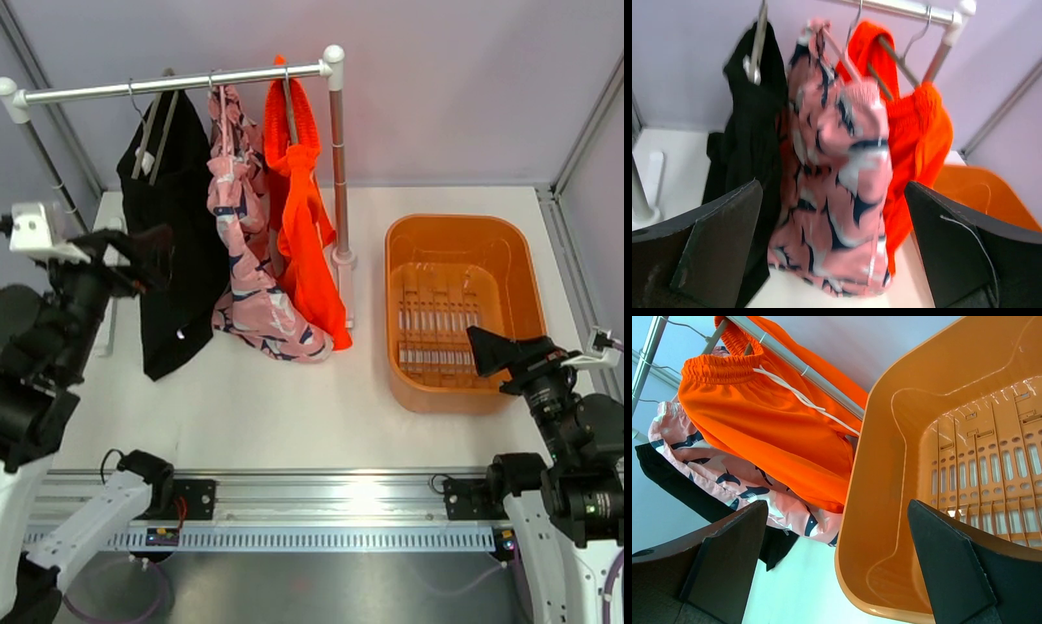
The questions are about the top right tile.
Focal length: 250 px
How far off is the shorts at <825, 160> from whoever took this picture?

Approximately 15 inches.

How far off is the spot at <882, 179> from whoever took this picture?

Approximately 12 inches.

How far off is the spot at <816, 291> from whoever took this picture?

Approximately 21 inches.

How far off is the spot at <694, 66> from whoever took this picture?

Approximately 24 inches.

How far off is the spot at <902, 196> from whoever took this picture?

Approximately 16 inches.

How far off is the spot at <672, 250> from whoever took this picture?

Approximately 3 inches.

